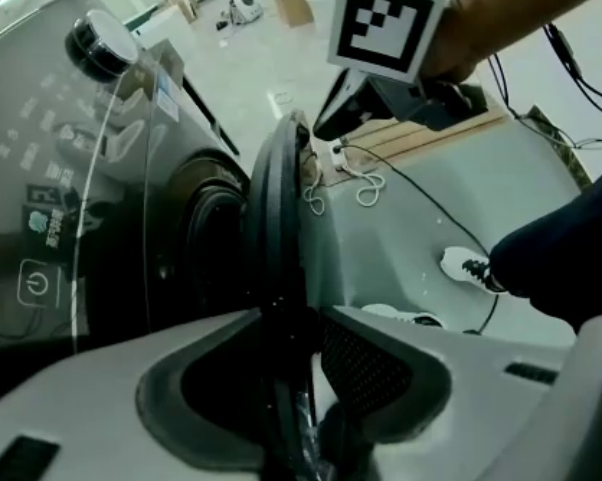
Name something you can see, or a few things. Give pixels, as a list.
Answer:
- door (280, 187)

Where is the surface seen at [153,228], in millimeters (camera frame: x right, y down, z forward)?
(-104, -6, 135)

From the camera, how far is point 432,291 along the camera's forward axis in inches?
27.96

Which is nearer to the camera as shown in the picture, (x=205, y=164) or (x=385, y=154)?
(x=205, y=164)

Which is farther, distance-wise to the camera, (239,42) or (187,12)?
(187,12)

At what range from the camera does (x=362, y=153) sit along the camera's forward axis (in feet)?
2.93

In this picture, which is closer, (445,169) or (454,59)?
(454,59)

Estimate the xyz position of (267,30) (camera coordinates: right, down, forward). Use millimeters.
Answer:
(-371, -2451, 1830)

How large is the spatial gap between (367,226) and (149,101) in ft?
2.55

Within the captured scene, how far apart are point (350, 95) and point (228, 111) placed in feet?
5.78

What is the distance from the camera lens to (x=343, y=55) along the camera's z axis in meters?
0.11

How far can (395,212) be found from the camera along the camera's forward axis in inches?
31.68

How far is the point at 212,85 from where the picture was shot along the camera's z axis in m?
1.67

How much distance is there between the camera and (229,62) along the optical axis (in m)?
1.75

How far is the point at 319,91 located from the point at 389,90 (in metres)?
1.62

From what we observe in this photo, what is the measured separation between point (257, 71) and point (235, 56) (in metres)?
0.52

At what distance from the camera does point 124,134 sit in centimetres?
11.9

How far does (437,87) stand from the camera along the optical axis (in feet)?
0.46
